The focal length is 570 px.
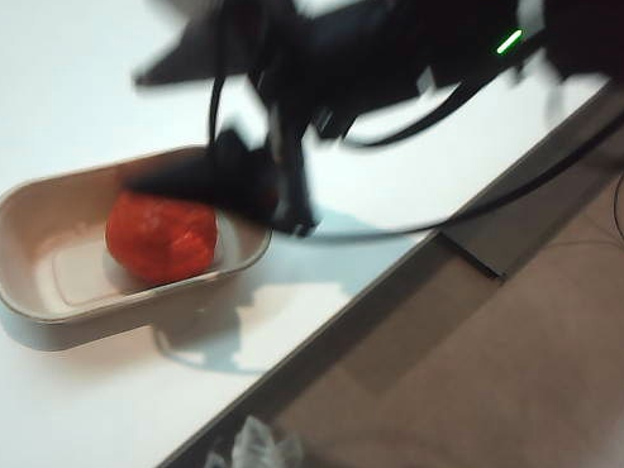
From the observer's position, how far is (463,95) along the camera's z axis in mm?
279

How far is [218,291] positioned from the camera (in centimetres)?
43.3

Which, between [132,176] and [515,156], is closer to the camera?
[132,176]

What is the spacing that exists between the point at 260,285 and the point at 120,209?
0.118m

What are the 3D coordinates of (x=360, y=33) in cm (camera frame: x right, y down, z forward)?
(2.2, -9.1, 26.7)

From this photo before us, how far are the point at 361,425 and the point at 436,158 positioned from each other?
75.8cm

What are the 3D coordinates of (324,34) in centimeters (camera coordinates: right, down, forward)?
(0.6, -9.2, 27.2)

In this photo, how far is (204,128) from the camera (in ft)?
1.676

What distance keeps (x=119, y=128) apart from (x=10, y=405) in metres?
0.244

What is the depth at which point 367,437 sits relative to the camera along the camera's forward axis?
1.136m

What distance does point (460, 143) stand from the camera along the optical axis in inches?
21.72

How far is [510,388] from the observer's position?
1241mm

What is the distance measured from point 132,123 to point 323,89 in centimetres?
28.0

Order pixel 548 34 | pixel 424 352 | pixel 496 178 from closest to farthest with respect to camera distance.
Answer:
pixel 548 34, pixel 496 178, pixel 424 352

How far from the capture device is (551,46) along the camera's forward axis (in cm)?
24.2

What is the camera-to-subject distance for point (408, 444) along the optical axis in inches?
45.00

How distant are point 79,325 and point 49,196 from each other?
3.78 inches

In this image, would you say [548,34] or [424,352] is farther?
[424,352]

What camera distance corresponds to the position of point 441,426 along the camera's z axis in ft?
3.848

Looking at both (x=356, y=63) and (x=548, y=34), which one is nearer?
(x=548, y=34)

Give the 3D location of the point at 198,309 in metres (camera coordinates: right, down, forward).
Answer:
(-0.085, 0.056, 0.422)

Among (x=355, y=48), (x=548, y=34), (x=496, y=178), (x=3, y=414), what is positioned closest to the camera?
(x=548, y=34)

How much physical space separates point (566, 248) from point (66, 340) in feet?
4.361
